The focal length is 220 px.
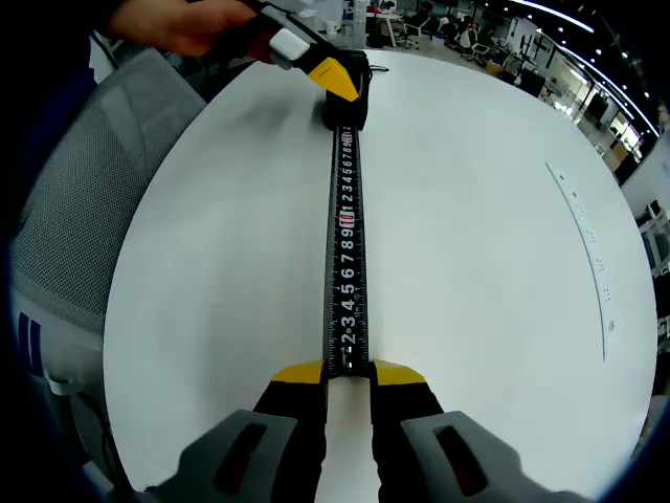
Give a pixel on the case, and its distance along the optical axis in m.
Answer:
(348, 113), 0.193 m

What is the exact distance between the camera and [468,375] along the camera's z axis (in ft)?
0.40

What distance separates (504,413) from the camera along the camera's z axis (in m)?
0.10

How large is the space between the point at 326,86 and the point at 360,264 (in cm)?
15.8

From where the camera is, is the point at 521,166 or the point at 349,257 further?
the point at 521,166

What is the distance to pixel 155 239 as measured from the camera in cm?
16.8

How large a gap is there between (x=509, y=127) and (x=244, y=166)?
40.4cm

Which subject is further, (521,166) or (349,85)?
(521,166)

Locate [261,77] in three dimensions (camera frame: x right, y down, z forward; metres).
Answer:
(-0.168, -0.368, 0.319)

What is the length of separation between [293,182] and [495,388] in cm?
23.7

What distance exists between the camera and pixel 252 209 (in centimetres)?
17.6

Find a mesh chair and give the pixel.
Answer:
[99, 168]

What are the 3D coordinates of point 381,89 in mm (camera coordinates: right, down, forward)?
(58, -258, 268)

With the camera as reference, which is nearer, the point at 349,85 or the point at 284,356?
the point at 284,356

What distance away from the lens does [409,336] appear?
13.4 centimetres

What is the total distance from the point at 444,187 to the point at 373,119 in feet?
0.40

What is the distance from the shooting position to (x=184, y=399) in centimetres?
11.2

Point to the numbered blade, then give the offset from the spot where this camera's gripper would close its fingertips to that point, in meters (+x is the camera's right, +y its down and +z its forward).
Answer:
(348, 240), offset (-0.001, -0.073, 0.017)

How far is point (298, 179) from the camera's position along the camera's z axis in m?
0.19

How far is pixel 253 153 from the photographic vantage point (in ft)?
0.68
